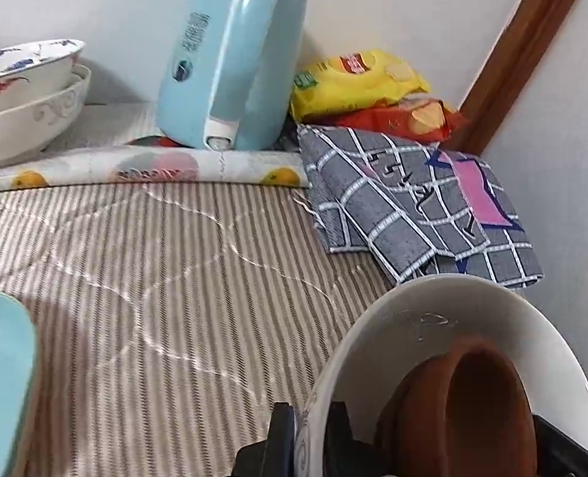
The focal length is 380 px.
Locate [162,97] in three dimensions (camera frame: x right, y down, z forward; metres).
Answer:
(-0.140, -0.159, 0.374)

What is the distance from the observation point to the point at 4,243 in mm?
246

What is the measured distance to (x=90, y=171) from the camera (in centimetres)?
30.6

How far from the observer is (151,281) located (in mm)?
263

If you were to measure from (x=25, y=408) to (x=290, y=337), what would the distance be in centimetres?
18.1

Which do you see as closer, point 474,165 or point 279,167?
point 279,167

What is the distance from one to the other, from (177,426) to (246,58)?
26.7 centimetres

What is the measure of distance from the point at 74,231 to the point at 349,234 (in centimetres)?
23.9

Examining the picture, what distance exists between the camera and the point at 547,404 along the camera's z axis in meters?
0.12

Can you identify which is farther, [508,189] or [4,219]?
[508,189]

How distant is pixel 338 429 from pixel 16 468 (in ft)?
0.54

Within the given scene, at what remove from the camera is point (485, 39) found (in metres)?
0.51

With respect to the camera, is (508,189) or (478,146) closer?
(508,189)

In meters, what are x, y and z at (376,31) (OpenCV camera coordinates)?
(0.113, -0.311, 0.485)

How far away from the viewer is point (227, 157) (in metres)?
0.35

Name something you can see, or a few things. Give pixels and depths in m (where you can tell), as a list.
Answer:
- white bowl [528, 333]: 0.120 m
- brown bowl [472, 418]: 0.114 m
- striped quilt [142, 284]: 0.259 m
- pale blue kettle [235, 58]: 0.273 m
- fruit-print mat [81, 174]: 0.304 m
- folded checked cloth [411, 205]

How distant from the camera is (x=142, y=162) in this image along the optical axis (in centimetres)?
32.2

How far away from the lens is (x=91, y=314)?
0.23 meters
